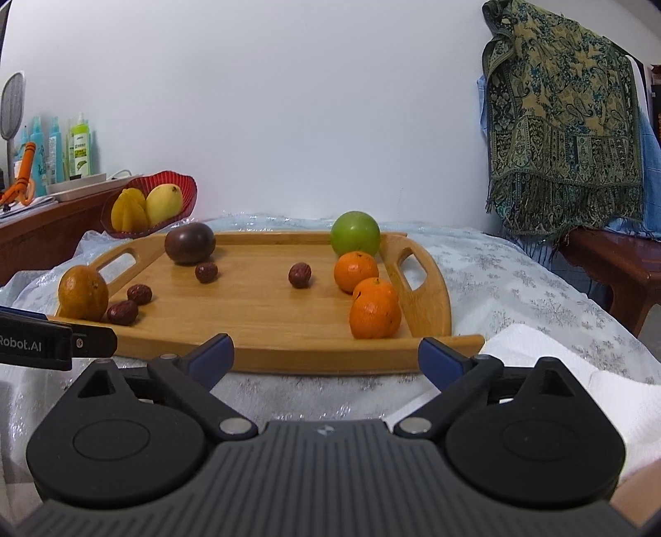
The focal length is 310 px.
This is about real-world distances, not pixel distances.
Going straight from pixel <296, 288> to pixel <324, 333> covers 79 mm.
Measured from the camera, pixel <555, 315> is 260 mm away.
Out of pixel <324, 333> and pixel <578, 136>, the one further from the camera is pixel <578, 136>.
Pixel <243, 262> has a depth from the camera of 360 mm.
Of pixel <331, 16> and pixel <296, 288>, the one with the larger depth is pixel <331, 16>.
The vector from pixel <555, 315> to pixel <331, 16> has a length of 780 mm.
